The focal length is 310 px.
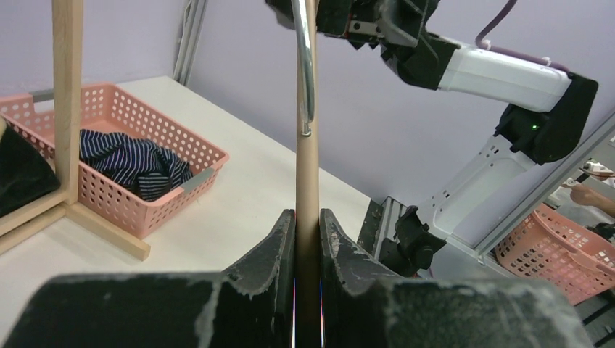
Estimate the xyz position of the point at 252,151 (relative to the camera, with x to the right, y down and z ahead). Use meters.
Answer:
(-0.154, -0.061, 0.801)

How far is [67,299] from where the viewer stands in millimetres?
34

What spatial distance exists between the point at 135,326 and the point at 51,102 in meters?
0.655

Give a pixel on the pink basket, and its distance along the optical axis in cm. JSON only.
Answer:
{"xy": [120, 109], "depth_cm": 62.2}

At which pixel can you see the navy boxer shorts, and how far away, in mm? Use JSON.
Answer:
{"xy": [134, 161], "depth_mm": 465}

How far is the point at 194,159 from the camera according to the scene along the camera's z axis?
61.5 cm

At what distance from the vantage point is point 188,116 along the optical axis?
800 mm

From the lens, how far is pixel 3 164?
343mm

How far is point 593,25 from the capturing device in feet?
2.060

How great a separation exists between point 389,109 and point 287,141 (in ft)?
1.033

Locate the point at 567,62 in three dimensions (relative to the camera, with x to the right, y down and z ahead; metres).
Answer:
(0.547, -0.241, 0.665)

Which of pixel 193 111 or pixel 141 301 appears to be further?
pixel 193 111

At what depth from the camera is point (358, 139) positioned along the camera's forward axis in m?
0.883

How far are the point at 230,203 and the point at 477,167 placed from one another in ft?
1.459

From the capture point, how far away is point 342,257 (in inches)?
3.48

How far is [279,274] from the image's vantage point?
7.9 cm

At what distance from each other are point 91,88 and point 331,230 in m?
0.649

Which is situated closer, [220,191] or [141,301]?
[141,301]

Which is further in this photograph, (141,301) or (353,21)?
(353,21)
